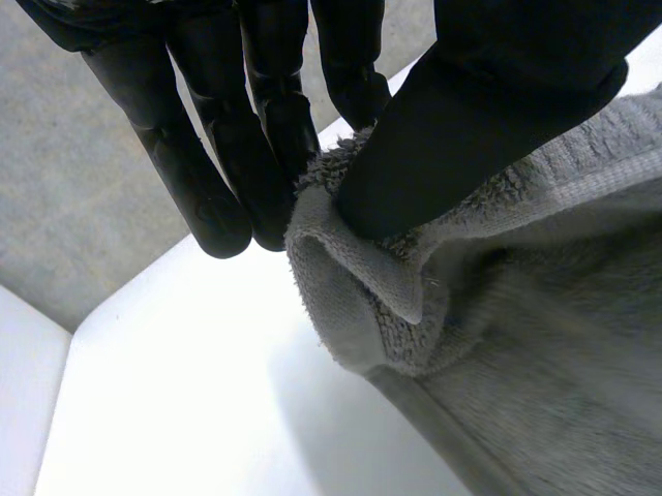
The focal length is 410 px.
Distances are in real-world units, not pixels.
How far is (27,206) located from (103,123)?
0.147 m

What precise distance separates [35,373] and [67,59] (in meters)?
0.378

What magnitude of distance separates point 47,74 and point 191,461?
47.7 cm

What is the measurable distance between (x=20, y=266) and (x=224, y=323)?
34.9 cm

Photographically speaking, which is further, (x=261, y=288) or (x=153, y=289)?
(x=153, y=289)

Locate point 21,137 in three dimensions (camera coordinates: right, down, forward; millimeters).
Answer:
(-384, -140, 496)

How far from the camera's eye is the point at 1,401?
0.405 metres

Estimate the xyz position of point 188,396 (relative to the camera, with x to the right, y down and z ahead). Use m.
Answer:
(-0.126, 0.128, 0.355)

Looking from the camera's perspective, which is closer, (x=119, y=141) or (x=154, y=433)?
(x=154, y=433)

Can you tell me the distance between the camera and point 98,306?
605 mm

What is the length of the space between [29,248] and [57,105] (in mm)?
195

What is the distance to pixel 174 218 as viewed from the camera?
1.996 ft

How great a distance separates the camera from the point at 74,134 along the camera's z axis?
0.518 m

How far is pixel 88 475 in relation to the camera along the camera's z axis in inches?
13.40

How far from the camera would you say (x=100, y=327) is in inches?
21.73

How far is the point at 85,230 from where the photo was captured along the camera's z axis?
0.565 metres

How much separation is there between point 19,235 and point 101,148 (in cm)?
15.9

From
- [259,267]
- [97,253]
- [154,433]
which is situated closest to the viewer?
[154,433]

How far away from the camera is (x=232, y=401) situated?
1.066 ft

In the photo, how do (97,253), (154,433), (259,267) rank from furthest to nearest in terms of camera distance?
(97,253)
(259,267)
(154,433)

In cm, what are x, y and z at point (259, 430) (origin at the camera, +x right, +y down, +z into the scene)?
(-5.2, 12.9, 29.1)

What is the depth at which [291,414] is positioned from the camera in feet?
0.936

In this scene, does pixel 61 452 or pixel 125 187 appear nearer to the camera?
pixel 61 452
